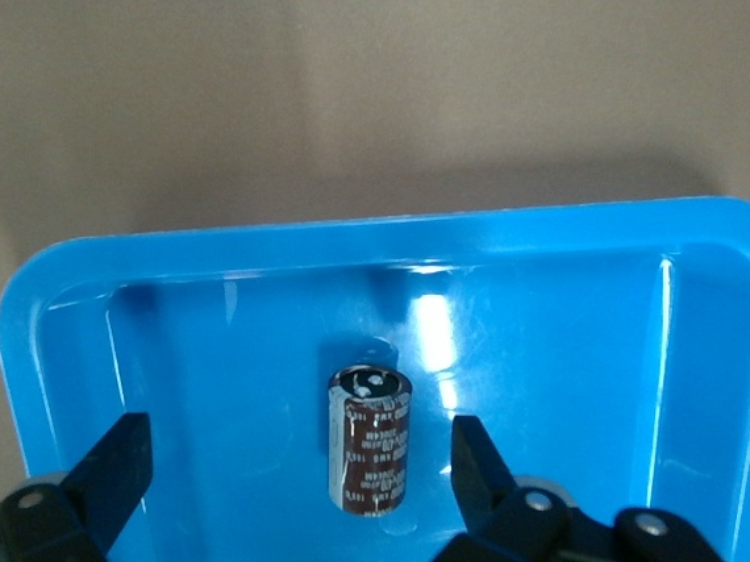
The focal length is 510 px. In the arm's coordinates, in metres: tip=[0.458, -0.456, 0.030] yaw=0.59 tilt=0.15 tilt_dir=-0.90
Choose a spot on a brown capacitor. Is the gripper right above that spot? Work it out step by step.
Brown capacitor: at (369, 441)
Going straight down, the gripper lands at: (305, 388)
Offset right in the image: about 0.022 m
Offset up in the image: about -0.004 m
Image right, in the arm's axes = (cos(yaw), sin(yaw)) = (cos(0.59), sin(0.59)) = (0.831, 0.556)
Image up, in the arm's axes = (-sin(yaw), cos(yaw)) = (-0.556, 0.831)
Move = offset right * image right + offset up * image up = 0.022 * (0.831, 0.556) + (-0.004) * (-0.556, 0.831) = (0.021, 0.009) m
New position = tip + move = (0.458, -0.456) + (0.021, 0.009) = (0.479, -0.447) m
Distance to move = sqrt(0.021^2 + 0.009^2) = 0.023 m
Lined up (within 0.02 m)? 0.023 >= 0.02, so no
